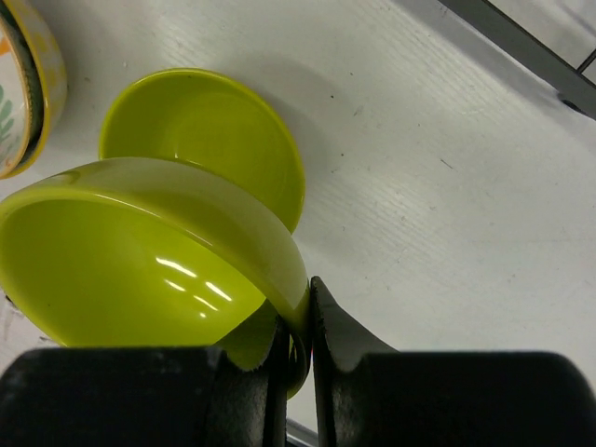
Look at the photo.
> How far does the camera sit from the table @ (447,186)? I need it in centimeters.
22.8 cm
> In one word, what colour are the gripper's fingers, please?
Black
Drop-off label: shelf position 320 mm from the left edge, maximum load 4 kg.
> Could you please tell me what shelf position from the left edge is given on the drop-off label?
The shelf position is 320 mm from the left edge.
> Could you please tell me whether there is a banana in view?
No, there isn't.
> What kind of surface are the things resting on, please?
A pale, whitish flat surface
